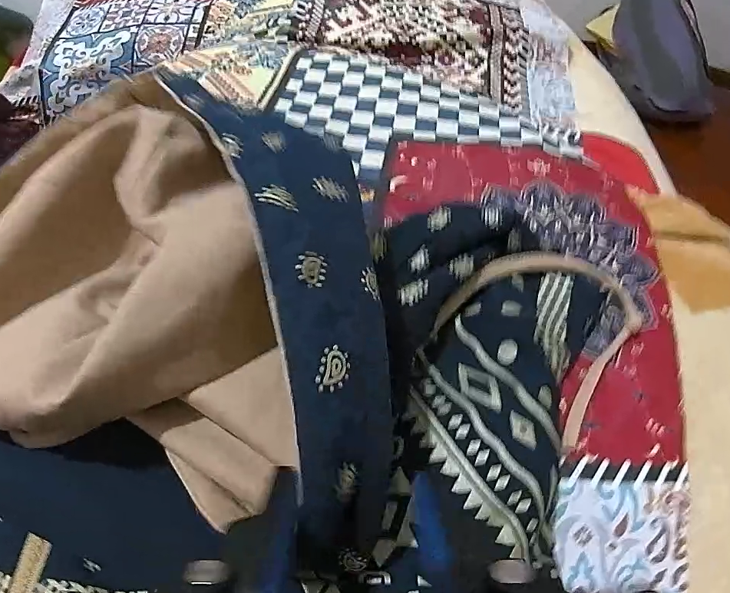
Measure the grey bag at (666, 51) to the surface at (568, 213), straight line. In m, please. 1.205 metres.
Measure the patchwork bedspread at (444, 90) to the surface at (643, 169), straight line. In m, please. 0.188 metres.
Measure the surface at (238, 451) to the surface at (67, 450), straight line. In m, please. 0.086 metres.
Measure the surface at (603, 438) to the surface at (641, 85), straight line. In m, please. 1.255 metres.
